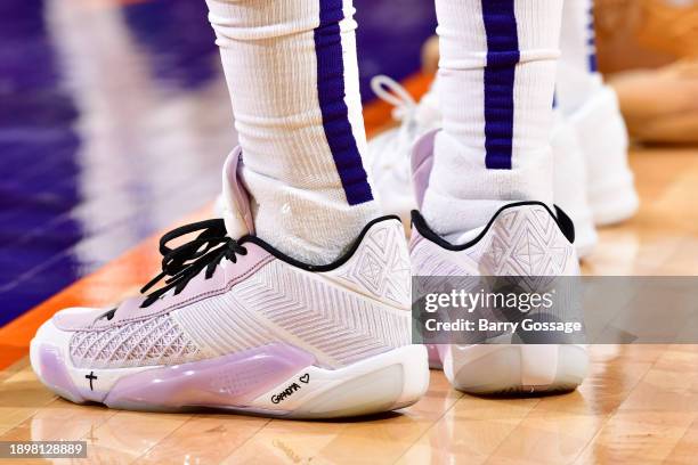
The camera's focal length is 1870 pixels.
In the actual world, the shoe heel counter at [528, 245] is how far from point [330, 113]?

0.7 feet

Checking: how far is the shoe tongue at [236, 197] from my camera right now?

4.9 feet

Calculate the distance from point [246, 239] to the black shoelace at [191, 258].

0.3 feet

What's the range from the camera to the black shoelace at [191, 258]?

5.2 feet

The shoe heel counter at [528, 245] is how far from the camera?

5.0 feet

